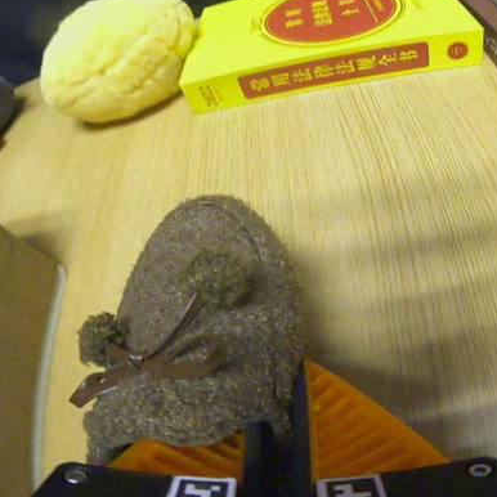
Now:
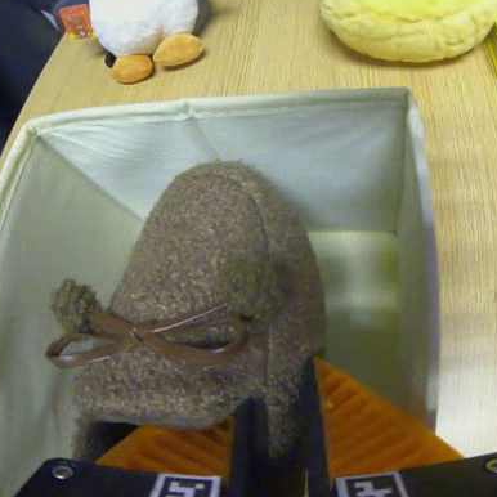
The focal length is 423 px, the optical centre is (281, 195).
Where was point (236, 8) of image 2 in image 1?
[36, 100]
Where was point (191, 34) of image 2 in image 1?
out of view
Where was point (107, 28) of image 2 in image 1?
out of view
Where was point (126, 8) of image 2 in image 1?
out of view
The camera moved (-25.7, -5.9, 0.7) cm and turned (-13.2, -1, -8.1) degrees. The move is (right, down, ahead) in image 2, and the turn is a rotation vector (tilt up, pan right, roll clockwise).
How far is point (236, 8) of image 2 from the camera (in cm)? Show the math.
Match in image 1: (36, 100)
Lens distortion: too large to triangulate
Depth by eye: about 47.1 cm
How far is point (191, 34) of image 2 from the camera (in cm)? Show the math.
Match in image 1: out of view, so can't triangulate
Depth by eye: about 42.3 cm
